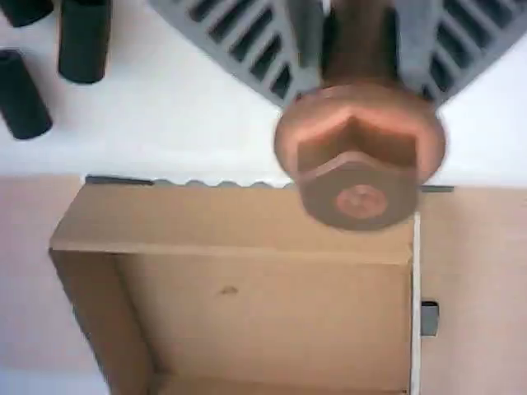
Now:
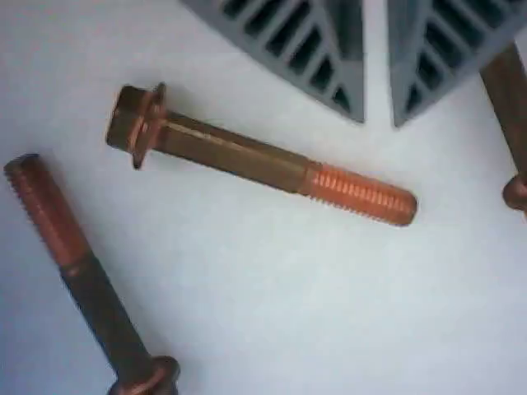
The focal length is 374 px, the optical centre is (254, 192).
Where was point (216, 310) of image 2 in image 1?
out of view
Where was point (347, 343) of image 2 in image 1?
out of view
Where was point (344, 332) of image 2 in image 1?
out of view
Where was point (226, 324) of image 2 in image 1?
out of view
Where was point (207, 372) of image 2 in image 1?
out of view
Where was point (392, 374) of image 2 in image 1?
out of view
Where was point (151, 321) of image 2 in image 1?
out of view
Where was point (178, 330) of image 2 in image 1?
out of view
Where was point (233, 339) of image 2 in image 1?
out of view
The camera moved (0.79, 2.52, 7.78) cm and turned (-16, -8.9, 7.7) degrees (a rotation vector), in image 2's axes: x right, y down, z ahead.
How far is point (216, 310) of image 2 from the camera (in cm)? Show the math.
In image 1: out of view, so can't triangulate
Depth by eye ~ 17.5 cm
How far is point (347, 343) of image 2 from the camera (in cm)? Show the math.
In image 1: out of view, so can't triangulate
Depth by eye ~ 17.1 cm
